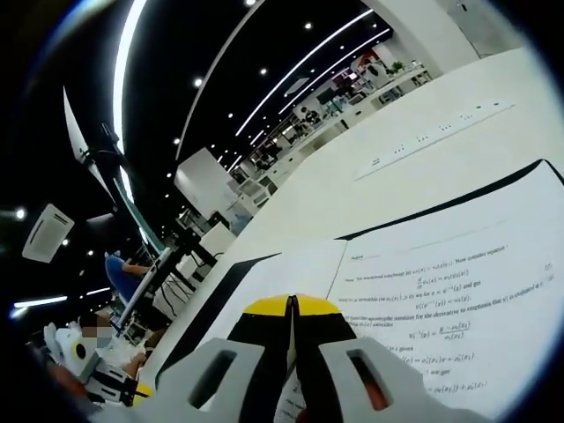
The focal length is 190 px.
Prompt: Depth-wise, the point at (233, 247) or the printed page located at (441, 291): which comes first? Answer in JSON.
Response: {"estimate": "printed page located at (441, 291)"}

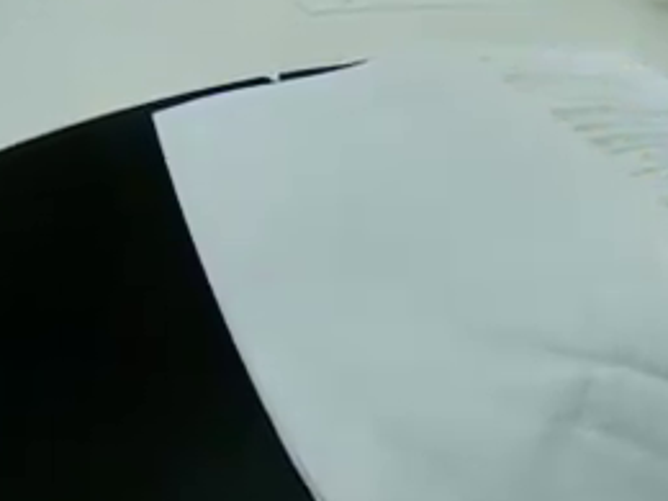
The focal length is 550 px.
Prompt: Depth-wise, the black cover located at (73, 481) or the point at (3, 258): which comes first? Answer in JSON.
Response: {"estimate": "black cover located at (73, 481)"}

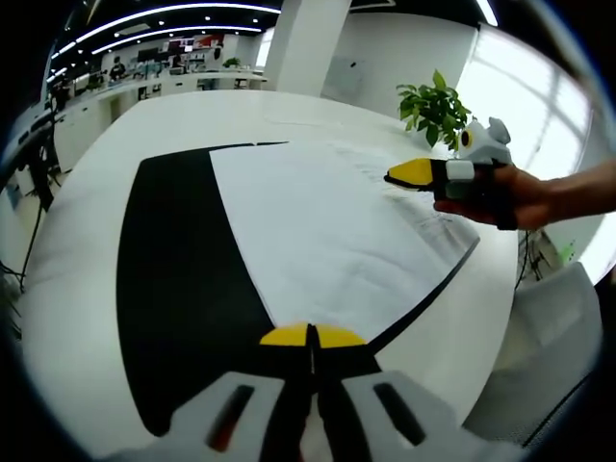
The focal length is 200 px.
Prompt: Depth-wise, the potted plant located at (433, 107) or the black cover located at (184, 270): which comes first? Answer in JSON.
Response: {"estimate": "black cover"}

